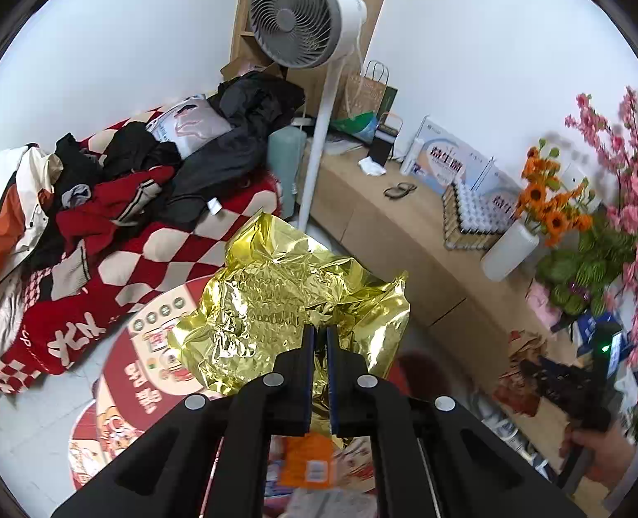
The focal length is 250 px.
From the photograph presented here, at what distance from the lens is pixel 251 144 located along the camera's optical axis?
0.650 metres

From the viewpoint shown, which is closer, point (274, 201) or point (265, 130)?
point (265, 130)

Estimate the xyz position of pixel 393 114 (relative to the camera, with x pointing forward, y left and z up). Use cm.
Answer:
(91.6, -31.2, 61.2)

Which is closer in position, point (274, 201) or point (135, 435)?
point (135, 435)

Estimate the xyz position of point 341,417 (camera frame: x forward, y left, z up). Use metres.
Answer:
(0.060, -0.006, -0.044)

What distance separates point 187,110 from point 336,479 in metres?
1.084

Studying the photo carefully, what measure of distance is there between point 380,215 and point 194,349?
2.242 feet

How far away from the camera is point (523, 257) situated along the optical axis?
0.543 metres

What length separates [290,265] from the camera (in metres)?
0.137

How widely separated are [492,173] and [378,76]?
0.620 meters

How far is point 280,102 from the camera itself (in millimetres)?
718

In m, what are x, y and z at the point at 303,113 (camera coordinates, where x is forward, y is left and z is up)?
(0.793, 0.054, 0.517)

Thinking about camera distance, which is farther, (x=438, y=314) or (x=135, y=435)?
(x=438, y=314)

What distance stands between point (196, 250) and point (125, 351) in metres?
0.465

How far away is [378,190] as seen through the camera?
775 mm

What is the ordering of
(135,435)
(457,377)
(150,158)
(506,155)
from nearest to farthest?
(135,435) → (150,158) → (506,155) → (457,377)

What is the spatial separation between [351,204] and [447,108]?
54.4 cm

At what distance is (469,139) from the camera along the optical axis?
0.704 m

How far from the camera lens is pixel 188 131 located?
66.7cm

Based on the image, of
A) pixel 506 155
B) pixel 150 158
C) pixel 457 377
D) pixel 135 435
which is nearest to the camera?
pixel 135 435

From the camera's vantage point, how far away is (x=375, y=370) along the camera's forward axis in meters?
0.121

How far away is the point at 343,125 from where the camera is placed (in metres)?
0.817

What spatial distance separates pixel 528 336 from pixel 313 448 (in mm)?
365
